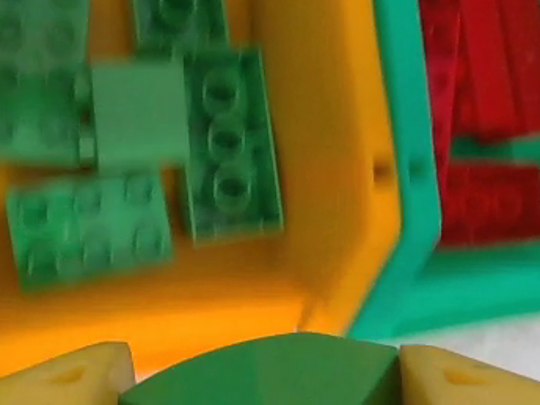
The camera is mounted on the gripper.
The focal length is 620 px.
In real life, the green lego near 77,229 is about 1.9 inches long.
